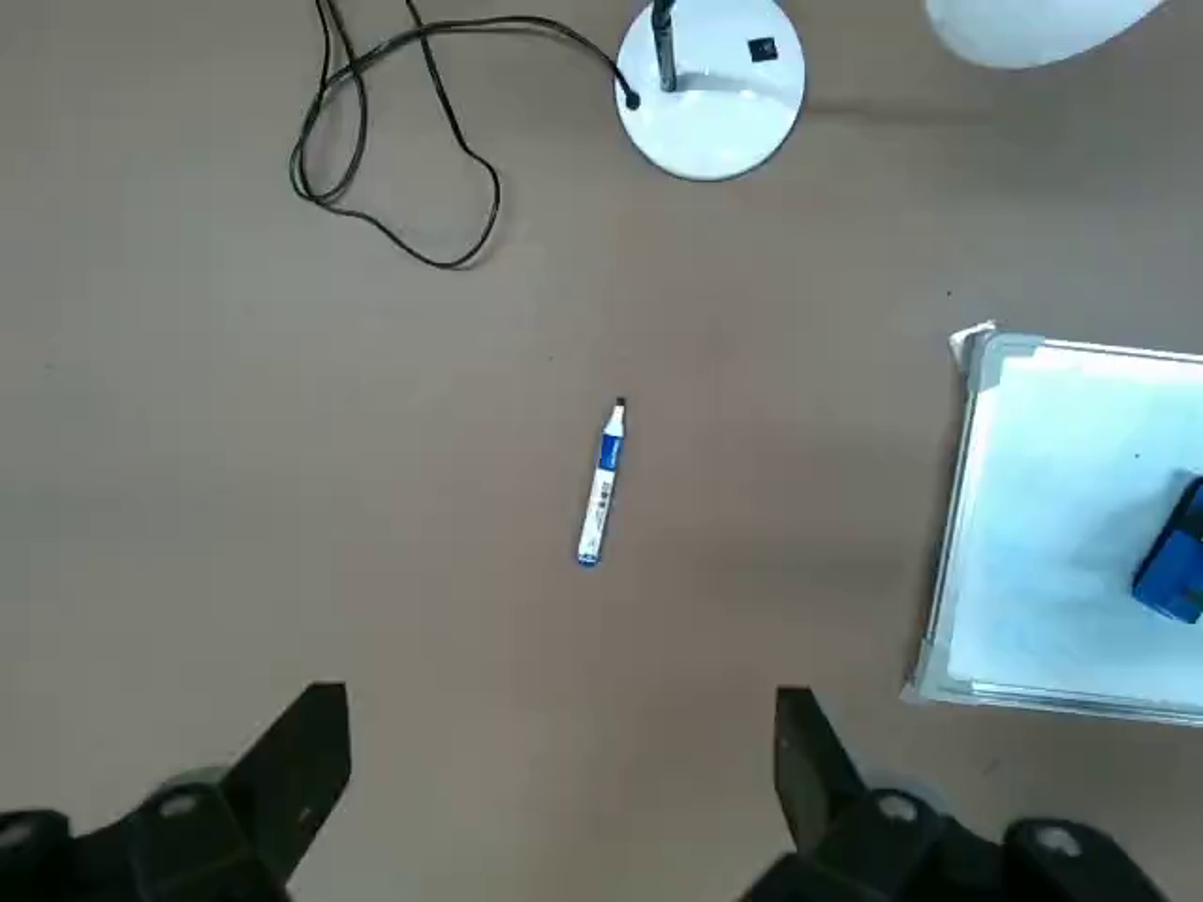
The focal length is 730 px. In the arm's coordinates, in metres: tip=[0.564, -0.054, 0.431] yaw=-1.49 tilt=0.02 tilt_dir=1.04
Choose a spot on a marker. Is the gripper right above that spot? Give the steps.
Marker: at (611, 436)
Spot straight below the gripper: (612, 464)
Gap right in the picture ≈ 0.000 m
Gap up in the picture ≈ 0.021 m
Picture right, in the arm's axes = (cos(yaw), sin(yaw)) = (cos(-1.49), sin(-1.49)) = (0.081, -0.997)
Picture up, in the arm's axes = (-sin(yaw), cos(yaw)) = (0.997, 0.081)
Move = gap right × picture right + gap up × picture up = 0.000 × (0.081, -0.997) + 0.021 × (0.997, 0.081) = (0.021, 0.002) m
Goal = tip + move = (0.564, -0.054) + (0.021, 0.002) = (0.585, -0.052) m
Distance to move = √(0.021² + 0.002²) = 0.021 m
Lined up (within 0.02 m)? 0.021 ≥ 0.02, so no
